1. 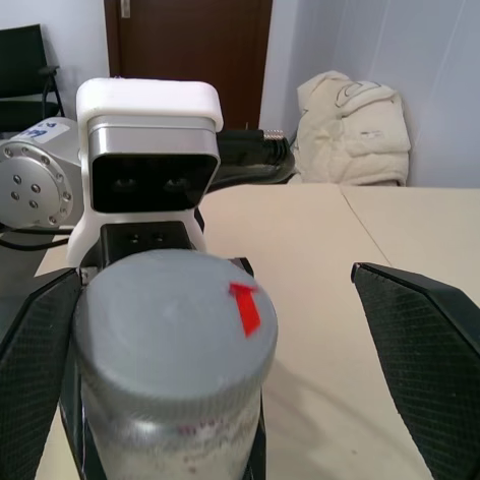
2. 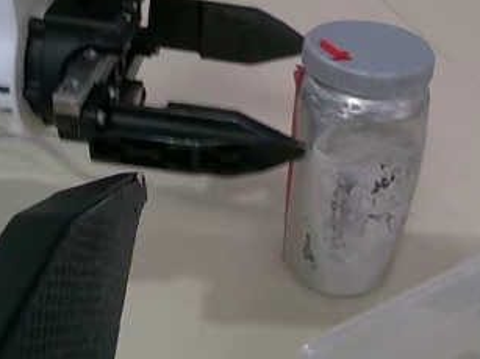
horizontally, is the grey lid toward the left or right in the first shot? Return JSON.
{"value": "left"}
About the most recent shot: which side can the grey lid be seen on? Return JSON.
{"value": "right"}
